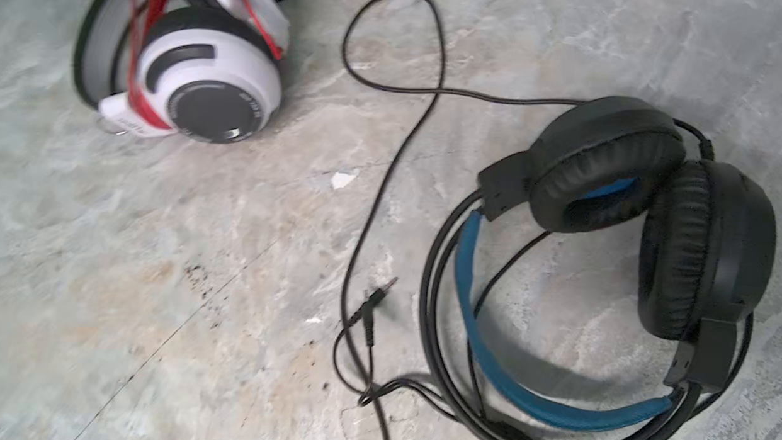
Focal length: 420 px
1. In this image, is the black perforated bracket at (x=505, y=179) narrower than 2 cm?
no
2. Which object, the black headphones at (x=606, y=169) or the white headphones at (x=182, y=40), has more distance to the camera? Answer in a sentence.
The white headphones is the farther one.
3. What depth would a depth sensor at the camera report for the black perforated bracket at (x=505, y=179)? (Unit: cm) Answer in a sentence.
The black perforated bracket at (x=505, y=179) sits about 28.1 cm away.
